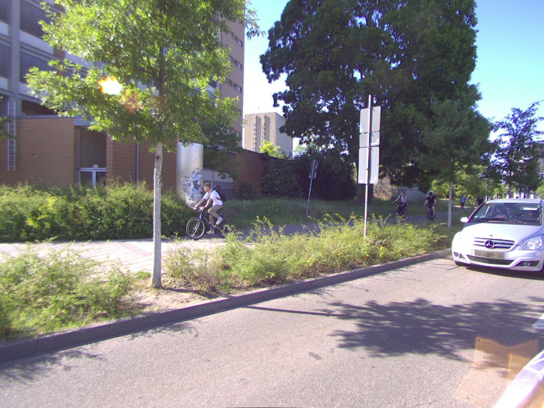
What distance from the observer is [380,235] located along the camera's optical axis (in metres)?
9.95

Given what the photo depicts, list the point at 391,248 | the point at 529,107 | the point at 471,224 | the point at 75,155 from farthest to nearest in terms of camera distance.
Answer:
the point at 529,107, the point at 75,155, the point at 391,248, the point at 471,224

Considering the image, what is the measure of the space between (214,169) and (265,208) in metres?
3.14

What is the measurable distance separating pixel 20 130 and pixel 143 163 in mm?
7011

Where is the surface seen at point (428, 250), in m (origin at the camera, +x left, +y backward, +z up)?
(-4.30, -9.39, -1.23)

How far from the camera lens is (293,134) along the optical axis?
38153 mm

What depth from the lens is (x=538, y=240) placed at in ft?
23.0

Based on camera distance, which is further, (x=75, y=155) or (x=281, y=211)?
(x=75, y=155)

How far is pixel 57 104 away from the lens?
4406mm

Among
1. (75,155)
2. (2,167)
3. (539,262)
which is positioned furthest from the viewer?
(2,167)

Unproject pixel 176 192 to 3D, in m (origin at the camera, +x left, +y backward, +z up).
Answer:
(3.39, -11.89, 0.38)

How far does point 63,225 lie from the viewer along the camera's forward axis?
9.20 m

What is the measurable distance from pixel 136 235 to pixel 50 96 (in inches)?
224

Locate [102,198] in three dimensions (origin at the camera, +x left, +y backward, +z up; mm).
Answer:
(5127, -10078, 173)

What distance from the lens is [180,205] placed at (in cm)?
1113

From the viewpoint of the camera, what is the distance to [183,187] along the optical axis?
1170 cm

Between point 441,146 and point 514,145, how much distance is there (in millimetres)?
11675

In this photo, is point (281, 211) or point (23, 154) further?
point (23, 154)

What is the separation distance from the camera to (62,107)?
14.6 feet

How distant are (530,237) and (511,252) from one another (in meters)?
0.50

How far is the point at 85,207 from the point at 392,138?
17.1 meters

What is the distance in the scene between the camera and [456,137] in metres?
12.5

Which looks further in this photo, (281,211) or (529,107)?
(529,107)
